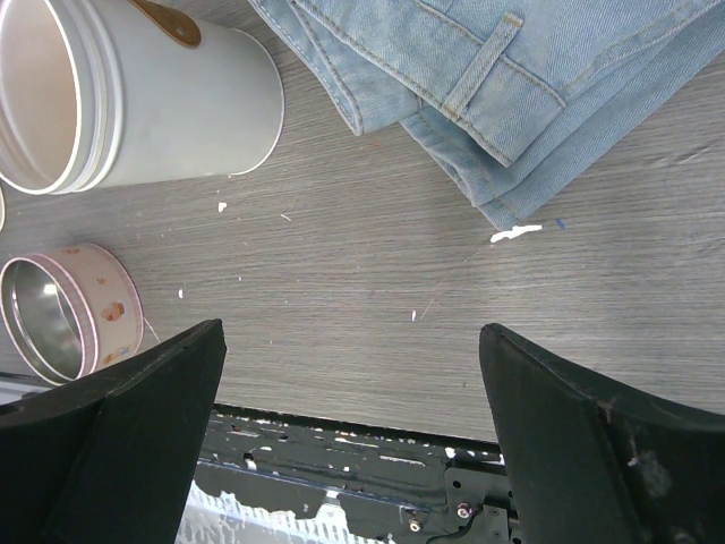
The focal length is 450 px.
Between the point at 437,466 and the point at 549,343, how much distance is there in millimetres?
136

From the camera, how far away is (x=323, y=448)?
39.3 cm

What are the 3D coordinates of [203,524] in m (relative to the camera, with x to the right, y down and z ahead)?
(-0.177, 0.286, 0.510)

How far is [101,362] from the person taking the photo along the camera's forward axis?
1.428 ft

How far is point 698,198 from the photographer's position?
0.744ft

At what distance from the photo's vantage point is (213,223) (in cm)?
38.2

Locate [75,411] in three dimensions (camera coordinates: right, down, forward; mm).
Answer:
(-47, 22, 73)

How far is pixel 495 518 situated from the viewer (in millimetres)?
327

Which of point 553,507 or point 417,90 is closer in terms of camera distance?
point 553,507

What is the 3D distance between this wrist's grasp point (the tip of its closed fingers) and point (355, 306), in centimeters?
19.1

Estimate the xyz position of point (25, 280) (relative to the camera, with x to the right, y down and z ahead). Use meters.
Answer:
(-0.342, 0.003, 0.455)

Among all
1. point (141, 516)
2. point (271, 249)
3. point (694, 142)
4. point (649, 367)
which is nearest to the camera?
point (141, 516)

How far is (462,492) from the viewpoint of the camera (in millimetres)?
335

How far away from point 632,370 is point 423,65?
0.216 meters

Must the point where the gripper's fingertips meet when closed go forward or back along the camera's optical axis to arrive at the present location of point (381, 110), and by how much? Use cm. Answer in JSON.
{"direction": "forward", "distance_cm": 10.6}

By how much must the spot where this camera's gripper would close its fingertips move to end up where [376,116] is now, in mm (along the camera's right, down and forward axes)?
(14, -111, 107)

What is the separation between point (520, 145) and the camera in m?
0.229

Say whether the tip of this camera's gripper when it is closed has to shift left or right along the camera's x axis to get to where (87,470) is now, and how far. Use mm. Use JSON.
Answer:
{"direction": "left", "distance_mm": 44}

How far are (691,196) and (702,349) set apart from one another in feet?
0.280

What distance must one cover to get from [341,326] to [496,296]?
12.3 cm

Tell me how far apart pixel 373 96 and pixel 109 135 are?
0.140 metres

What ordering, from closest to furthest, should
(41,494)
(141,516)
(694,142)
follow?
(41,494) < (141,516) < (694,142)

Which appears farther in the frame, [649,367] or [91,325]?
[91,325]

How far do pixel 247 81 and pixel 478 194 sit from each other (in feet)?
0.543

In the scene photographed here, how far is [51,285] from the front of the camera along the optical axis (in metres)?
0.480

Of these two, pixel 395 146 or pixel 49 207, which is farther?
pixel 49 207

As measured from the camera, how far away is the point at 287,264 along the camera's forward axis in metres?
0.359
